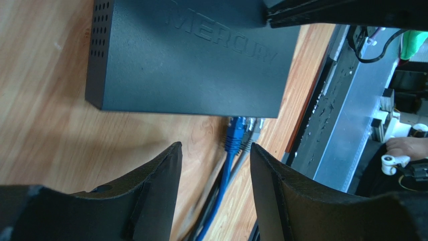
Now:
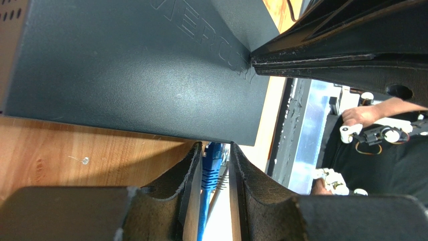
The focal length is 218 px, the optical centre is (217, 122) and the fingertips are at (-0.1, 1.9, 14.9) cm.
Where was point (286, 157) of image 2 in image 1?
[309, 156]
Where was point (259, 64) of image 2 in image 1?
[273, 14]
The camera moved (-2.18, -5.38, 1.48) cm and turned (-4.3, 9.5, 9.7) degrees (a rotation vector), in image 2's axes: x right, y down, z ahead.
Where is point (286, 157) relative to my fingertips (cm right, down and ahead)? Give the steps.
Same point in image 1: (309, 156)
Lens distortion: small
Corrected for the turn = (309, 156) rotated by (4.3, -9.5, -9.7) degrees = (271, 126)
Shift in y = 126 - 157 = -31 px
Pixels from centre = 126 - 122 = 4 px
Depth = (focal length × move down - pixels from centre × move ahead) / shift = (218 × (-5.38) - 4 × 1.48) / (-31) = (-1172.84 - 5.92) / (-31) = -1178.76 / (-31) = 38.0 cm
Right of the camera = (x - centre x) × depth / focal length = (286 - 217) × 38.0 / 218 = 12.0 cm
Down from the camera = (y - centre y) × depth / focal length = (157 - 122) × 38.0 / 218 = 6.1 cm
From the fingertips = (right, down, depth) - fingertips = (12.0, 6.1, 38.0) - (-0.1, 1.9, 14.9) = (12.1, 4.2, 23.1) cm
Between the fingers? no
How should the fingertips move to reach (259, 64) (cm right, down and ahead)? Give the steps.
Same point in image 1: (273, 14)
Lens distortion: small
Corrected for the turn = (273, 14) rotated by (4.3, -9.5, -9.7) degrees = (217, -10)
Shift in y = -10 - 64 = -74 px
Pixels from centre = -10 - 122 = -132 px
Depth = (focal length × move down - pixels from centre × move ahead) / shift = (218 × (-5.38) - (-132) × 1.48) / (-74) = (-1172.84 - (-195.36)) / (-74) = -977.48 / (-74) = 13.2 cm
Right of the camera = (x - centre x) × depth / focal length = (259 - 217) × 13.2 / 218 = 2.5 cm
Down from the camera = (y - centre y) × depth / focal length = (64 - 122) × 13.2 / 218 = -3.5 cm
From the fingertips = (right, down, depth) - fingertips = (2.5, -3.5, 13.2) - (-0.1, 1.9, 14.9) = (2.6, -5.4, -1.7) cm
Between the fingers? no
